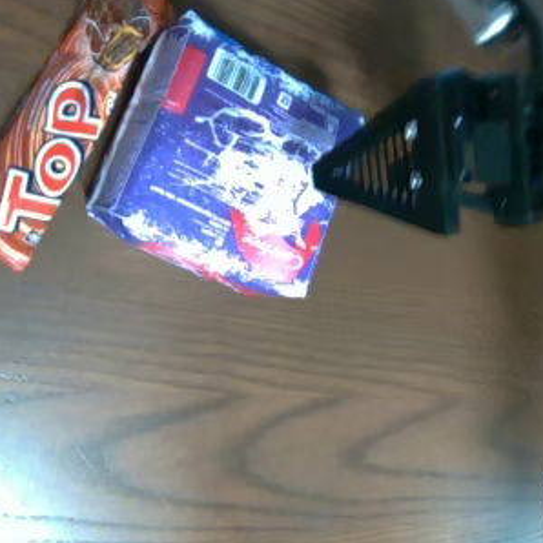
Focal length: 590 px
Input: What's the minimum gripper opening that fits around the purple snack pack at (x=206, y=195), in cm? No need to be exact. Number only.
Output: 13
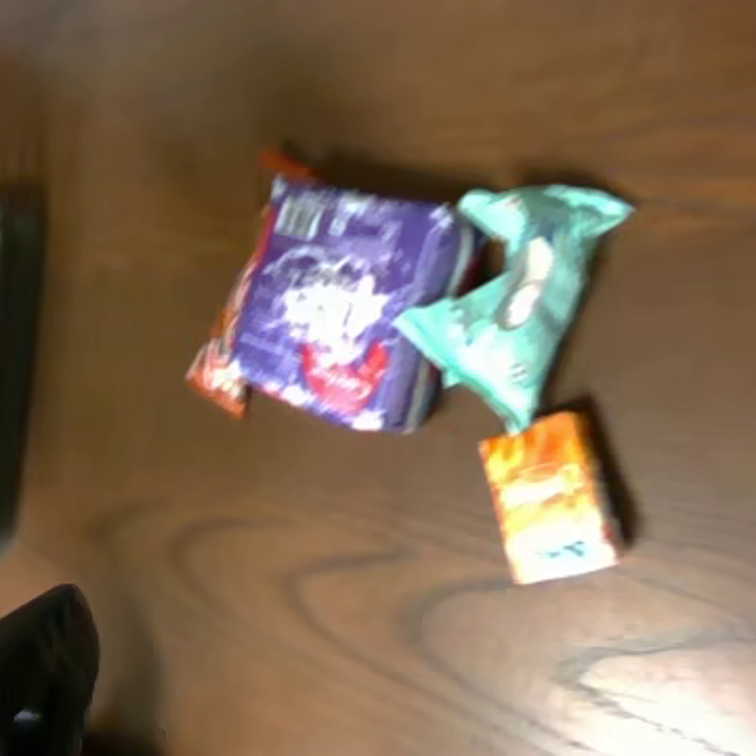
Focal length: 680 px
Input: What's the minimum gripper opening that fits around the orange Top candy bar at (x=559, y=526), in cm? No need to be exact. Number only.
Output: 5
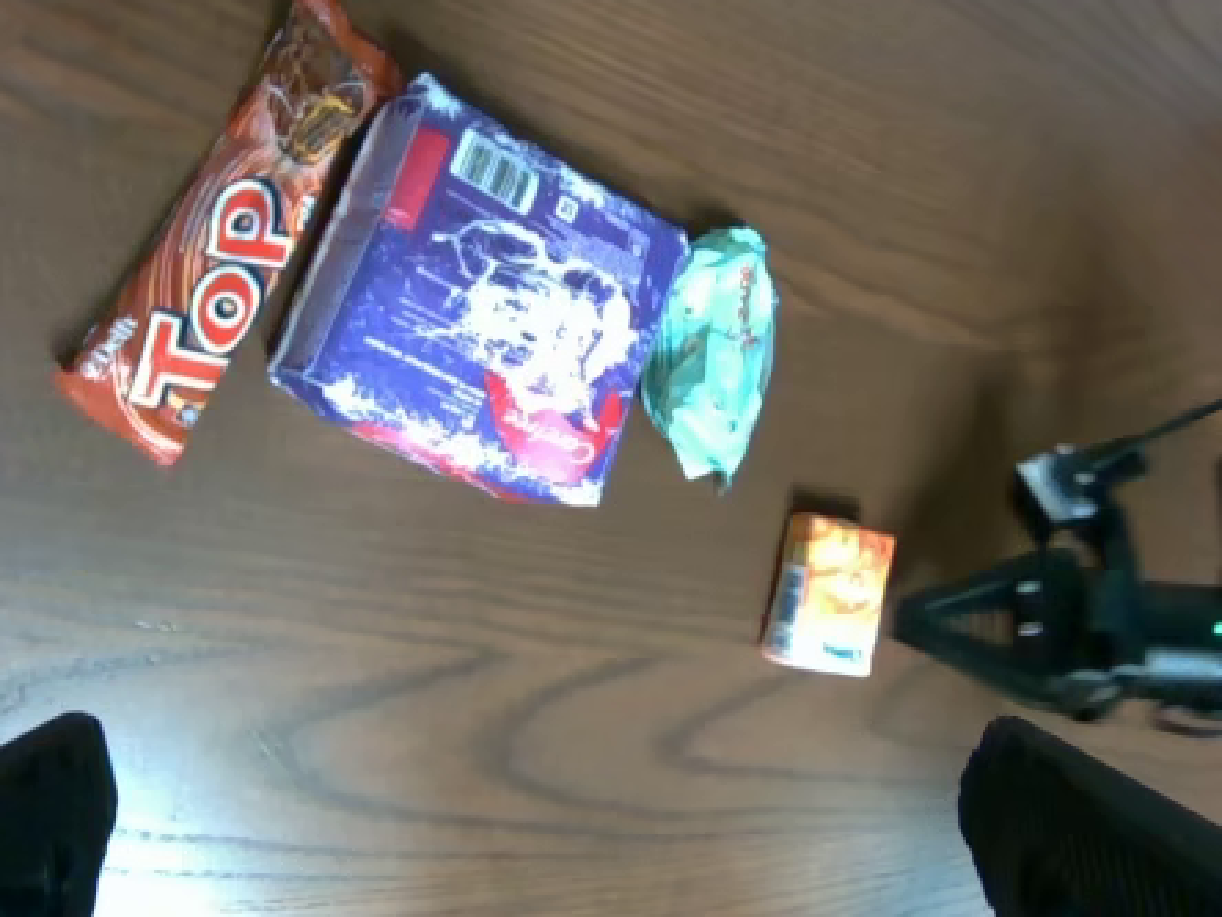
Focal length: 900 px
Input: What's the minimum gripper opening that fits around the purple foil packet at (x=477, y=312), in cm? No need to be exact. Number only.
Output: 13
